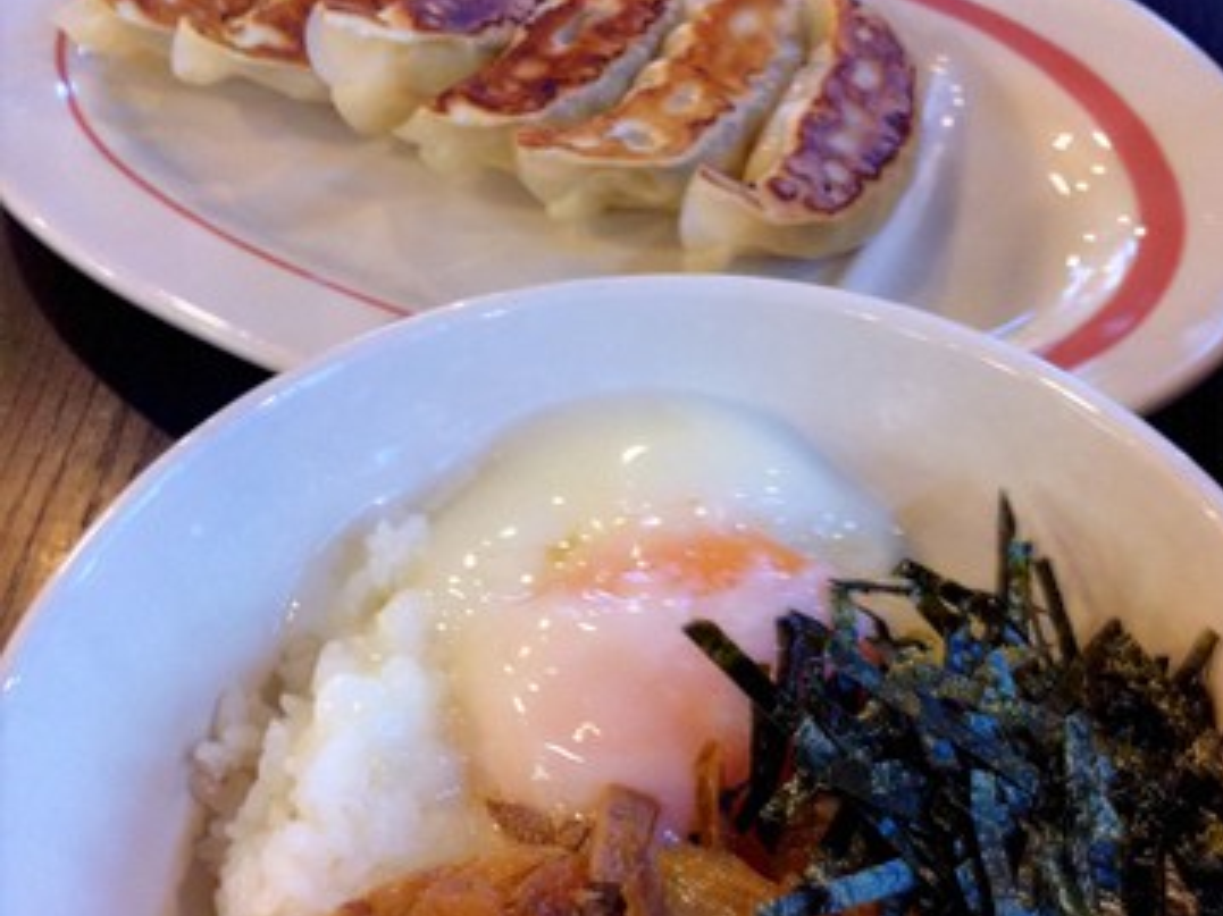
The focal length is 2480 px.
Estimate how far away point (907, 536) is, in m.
0.34
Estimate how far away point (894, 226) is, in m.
0.43
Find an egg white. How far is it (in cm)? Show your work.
Position in the image: (628, 590)
Edge pixels: (458, 744), (798, 437)
Span in pixels = √((798 − 458)² + (744 − 437)²) = 458 px
Physical span ≈ 6.2 cm
Depth = focal length × physical span ÷ span in pixels = 2480 × 6.2 ÷ 458 = 33.6 cm
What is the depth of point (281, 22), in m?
0.45
